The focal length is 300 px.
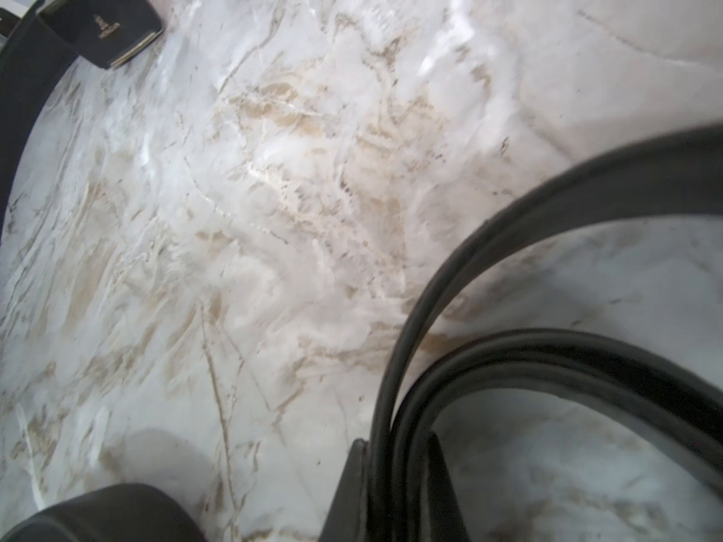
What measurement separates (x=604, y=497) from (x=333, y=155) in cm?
14.0

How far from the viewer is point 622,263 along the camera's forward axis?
0.081 metres

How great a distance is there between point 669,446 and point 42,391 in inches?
11.59

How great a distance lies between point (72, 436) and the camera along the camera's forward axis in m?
0.170

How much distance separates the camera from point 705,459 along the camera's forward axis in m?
0.065

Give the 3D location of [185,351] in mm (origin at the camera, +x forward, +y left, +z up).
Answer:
(147, 82, -36)

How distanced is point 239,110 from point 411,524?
0.187 m

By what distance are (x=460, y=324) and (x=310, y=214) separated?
2.99 inches

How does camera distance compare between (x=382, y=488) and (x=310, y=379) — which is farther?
(x=310, y=379)

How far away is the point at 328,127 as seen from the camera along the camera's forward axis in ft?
0.460

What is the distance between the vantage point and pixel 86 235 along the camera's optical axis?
209 mm

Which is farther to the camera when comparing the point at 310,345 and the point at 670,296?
the point at 310,345

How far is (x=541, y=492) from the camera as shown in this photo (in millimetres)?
78

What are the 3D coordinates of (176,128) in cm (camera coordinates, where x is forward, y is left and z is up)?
(19.3, 11.1, 8.0)

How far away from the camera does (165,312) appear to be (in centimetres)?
15.9

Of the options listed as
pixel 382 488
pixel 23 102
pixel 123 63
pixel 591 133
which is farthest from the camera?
pixel 23 102

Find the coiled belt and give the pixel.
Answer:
(514, 220)

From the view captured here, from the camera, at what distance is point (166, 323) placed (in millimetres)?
157
